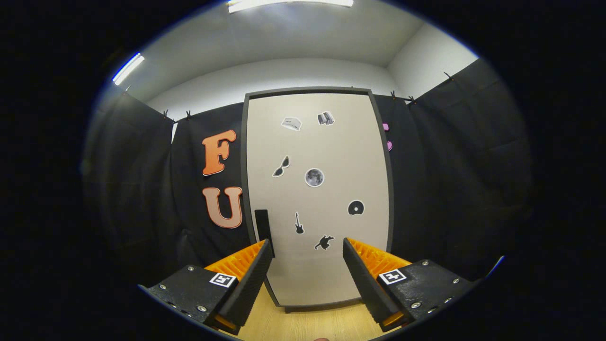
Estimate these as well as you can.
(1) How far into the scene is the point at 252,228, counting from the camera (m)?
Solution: 0.367 m
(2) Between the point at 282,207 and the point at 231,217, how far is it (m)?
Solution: 0.766 m
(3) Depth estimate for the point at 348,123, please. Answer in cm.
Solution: 39.5 cm
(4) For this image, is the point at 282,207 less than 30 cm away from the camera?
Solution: no
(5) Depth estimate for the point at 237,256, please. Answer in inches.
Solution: 4.1 in
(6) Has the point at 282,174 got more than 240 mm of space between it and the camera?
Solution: yes
